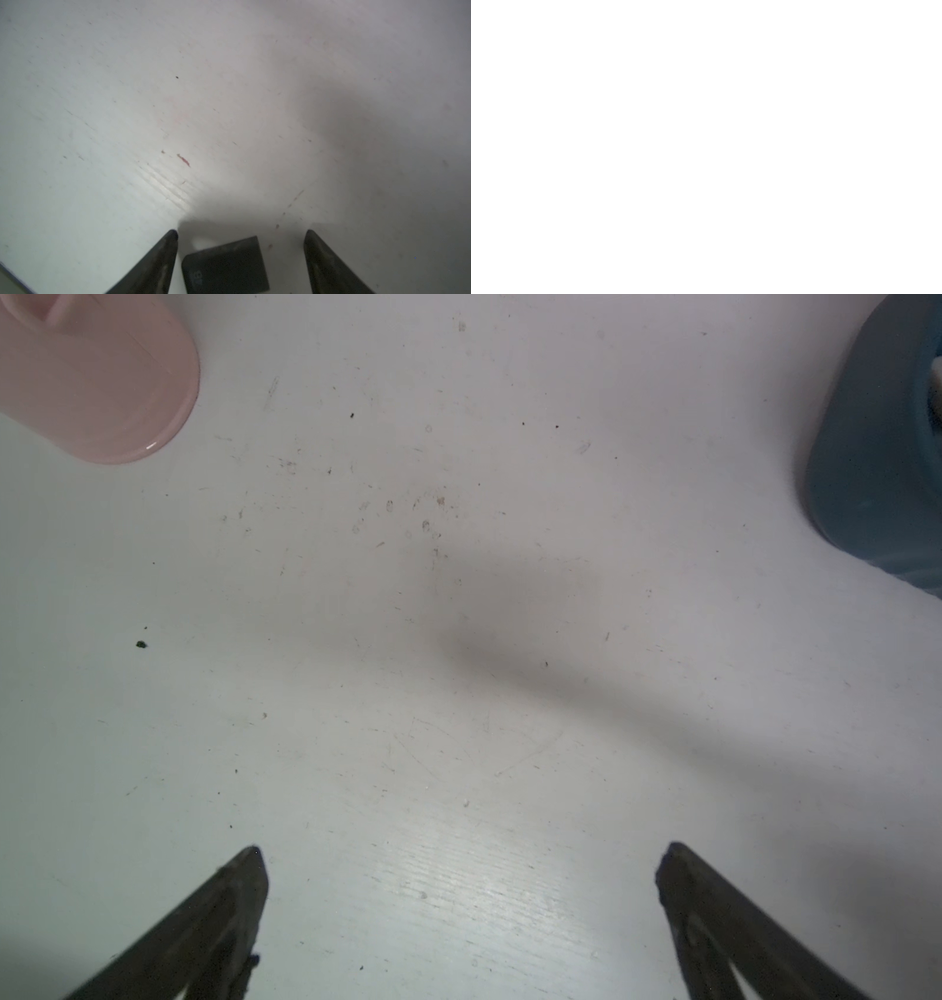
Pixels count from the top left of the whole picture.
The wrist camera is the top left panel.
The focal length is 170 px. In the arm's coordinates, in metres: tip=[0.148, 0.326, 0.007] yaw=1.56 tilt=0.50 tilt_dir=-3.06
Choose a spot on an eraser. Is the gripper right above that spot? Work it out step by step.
Eraser: at (226, 265)
Going straight down, the gripper lands at: (237, 240)
Gap right in the picture ~ -0.006 m
Gap up in the picture ~ -0.010 m
Picture right, in the arm's axes = (cos(yaw), sin(yaw)) = (cos(1.56), sin(1.56)) = (0.011, 1.000)
Picture up, in the arm's axes = (-sin(yaw), cos(yaw)) = (-1.000, 0.011)
Move = gap right * picture right + gap up * picture up = -0.006 * (0.011, 1.000) + (-0.010) * (-1.000, 0.011) = (0.010, -0.006) m
Target = tip + move = (0.148, 0.326) + (0.010, -0.006) = (0.158, 0.320) m
Length of the move = sqrt(0.010**2 + (-0.006)**2) = 0.012 m
Lined up (within 0.02 m)? 0.012 < 0.02, so yes
